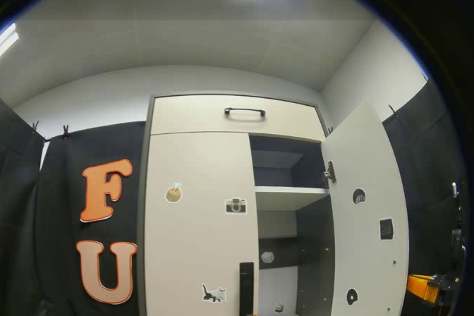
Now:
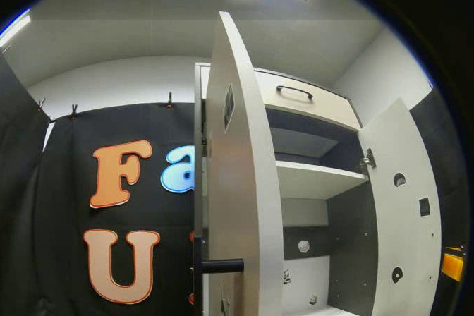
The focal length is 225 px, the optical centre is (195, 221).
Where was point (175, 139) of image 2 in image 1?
hidden
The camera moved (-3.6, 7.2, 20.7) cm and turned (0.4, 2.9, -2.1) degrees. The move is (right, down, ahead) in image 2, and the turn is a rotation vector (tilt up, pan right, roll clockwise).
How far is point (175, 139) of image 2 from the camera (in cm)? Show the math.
Match in image 1: hidden, so can't triangulate
Estimated depth ≈ 63.1 cm
